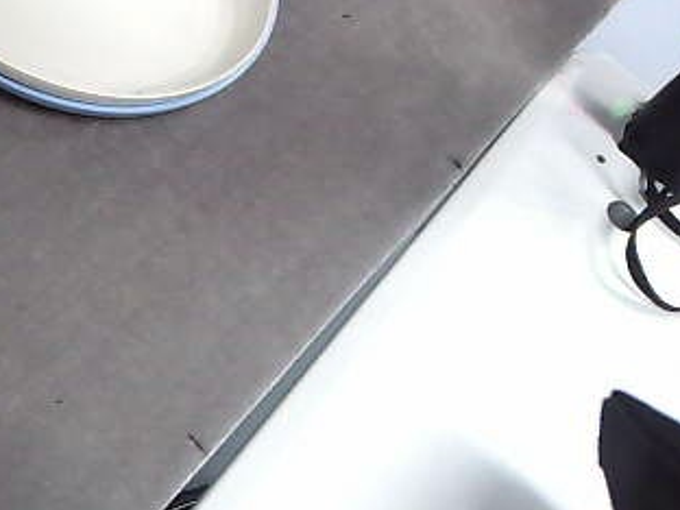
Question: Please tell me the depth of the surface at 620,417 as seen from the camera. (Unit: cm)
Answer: 12.1cm

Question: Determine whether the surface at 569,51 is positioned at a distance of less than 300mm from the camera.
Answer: no

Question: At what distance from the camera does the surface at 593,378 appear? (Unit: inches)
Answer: 20.4in

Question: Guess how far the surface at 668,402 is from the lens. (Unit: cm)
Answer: 53.0cm

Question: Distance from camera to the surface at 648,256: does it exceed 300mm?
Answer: yes

